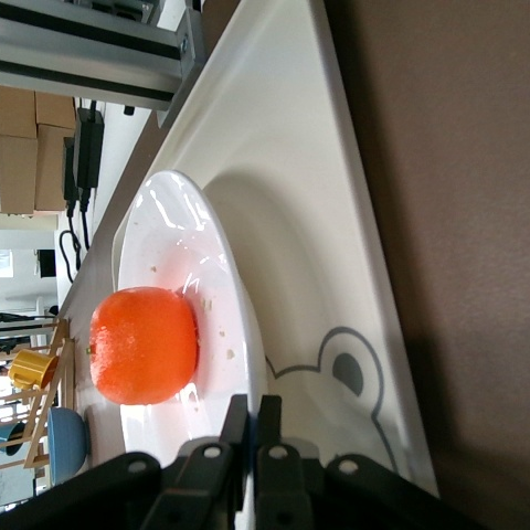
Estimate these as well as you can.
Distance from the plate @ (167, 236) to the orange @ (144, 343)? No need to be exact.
About 6 centimeters apart.
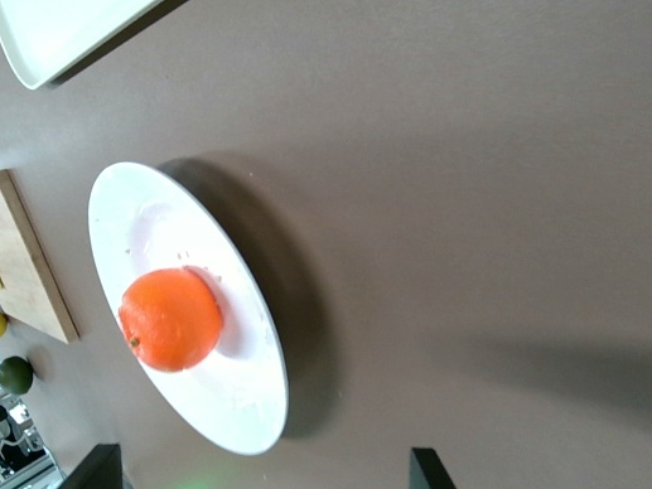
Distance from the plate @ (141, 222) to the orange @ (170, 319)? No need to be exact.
About 8 centimeters apart.
